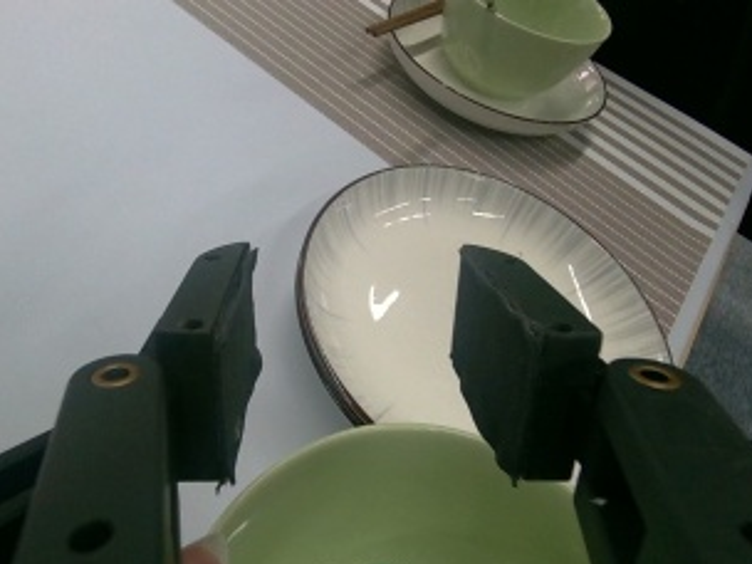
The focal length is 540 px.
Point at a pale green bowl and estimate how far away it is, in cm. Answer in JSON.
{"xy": [515, 43], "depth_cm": 35.6}
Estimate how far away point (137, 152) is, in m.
0.30
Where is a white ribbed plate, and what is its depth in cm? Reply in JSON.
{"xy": [392, 228], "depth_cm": 28.6}
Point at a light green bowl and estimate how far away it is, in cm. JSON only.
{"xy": [389, 513], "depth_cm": 15.4}
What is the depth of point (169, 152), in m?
0.31
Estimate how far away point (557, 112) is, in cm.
40.6
